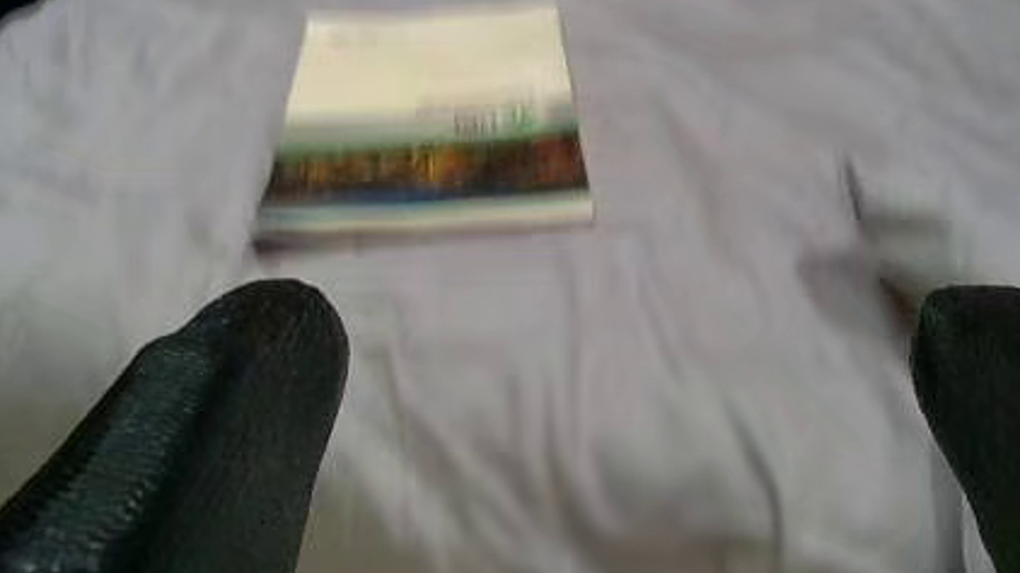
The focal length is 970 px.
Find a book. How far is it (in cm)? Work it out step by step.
Pixel: (429, 119)
Opposite edges: (282, 128), (574, 111)
Size in the image = √((574 − 282)² + (128 − 111)²) = 292 px
True size ≈ 19.8 cm
Depth = focal length × true size ÷ size in the image = 970 × 19.8 ÷ 292 = 65.8 cm
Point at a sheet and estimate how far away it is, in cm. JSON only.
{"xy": [636, 487], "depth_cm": 45.6}
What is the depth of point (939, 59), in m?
0.679
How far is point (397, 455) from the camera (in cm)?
48.3
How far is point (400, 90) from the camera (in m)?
0.687
